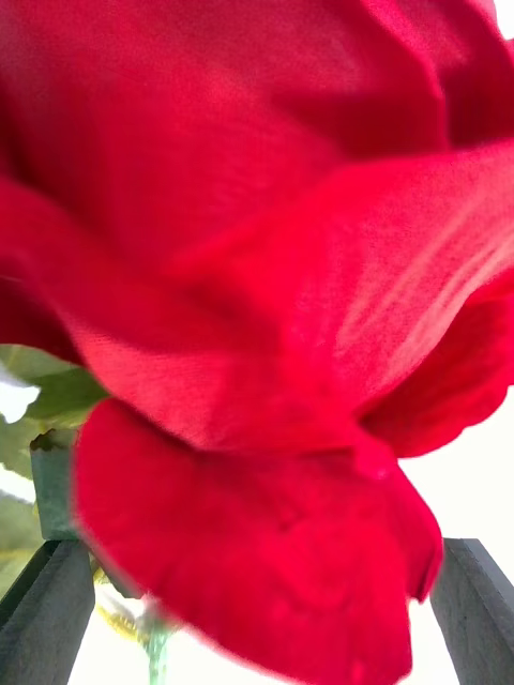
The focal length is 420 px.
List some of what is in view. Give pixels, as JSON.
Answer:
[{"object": "deep red rose bloom", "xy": [258, 301]}]

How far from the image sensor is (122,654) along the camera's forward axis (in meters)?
0.119

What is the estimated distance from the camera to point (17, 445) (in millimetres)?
101

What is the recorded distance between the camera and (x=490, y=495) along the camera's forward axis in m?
0.107

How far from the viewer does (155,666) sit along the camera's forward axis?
0.120 m

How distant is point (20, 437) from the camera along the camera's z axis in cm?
10.0
